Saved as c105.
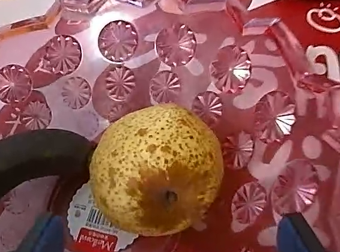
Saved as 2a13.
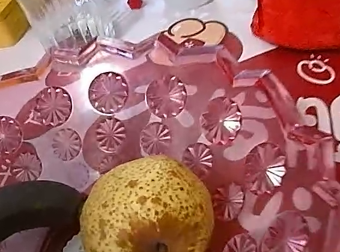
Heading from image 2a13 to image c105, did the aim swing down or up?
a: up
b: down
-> b
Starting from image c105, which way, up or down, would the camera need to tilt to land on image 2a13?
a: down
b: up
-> b
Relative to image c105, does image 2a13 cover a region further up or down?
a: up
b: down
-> a
